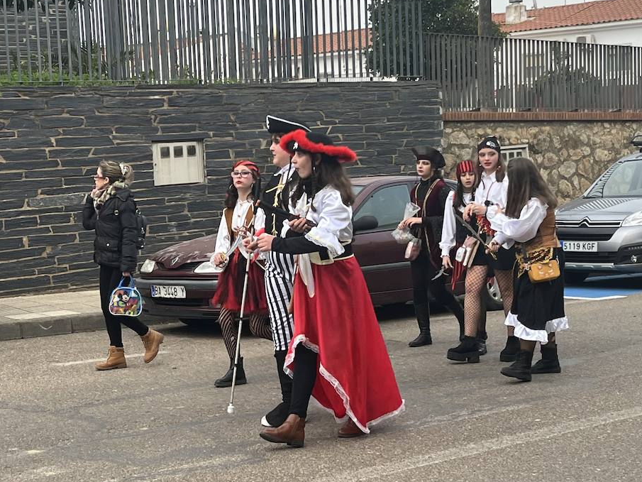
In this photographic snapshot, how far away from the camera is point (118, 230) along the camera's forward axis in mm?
8822

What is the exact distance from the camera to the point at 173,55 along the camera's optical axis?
615 inches

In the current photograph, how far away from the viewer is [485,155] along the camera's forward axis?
8.72m

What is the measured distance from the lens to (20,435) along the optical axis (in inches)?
263

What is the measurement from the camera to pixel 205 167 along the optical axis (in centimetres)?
1574

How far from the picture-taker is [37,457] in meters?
6.14

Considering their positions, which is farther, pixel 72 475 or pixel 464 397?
pixel 464 397

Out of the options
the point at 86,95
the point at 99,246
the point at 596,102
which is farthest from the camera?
the point at 596,102

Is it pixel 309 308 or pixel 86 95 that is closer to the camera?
pixel 309 308

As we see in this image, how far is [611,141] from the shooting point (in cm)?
2407

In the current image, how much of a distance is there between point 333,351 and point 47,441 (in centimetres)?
173

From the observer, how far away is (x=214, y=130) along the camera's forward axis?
15.8m

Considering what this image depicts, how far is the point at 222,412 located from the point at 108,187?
249 cm

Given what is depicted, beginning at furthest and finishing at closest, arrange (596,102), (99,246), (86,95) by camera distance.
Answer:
(596,102), (86,95), (99,246)

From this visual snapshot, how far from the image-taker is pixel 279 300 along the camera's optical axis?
6.50 m

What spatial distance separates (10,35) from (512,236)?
26.5ft

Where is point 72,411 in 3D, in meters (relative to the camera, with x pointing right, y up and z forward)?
(-1.60, -1.09, 7.36)

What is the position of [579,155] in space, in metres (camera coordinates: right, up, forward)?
(5.19, 1.73, 23.16)

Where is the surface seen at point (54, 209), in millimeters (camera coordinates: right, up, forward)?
(-3282, 385, 14115)

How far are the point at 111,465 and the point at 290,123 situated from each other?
80.7 inches

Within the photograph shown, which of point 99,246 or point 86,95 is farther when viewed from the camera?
point 86,95

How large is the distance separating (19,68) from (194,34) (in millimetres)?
2847

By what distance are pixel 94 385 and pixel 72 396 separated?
425 millimetres
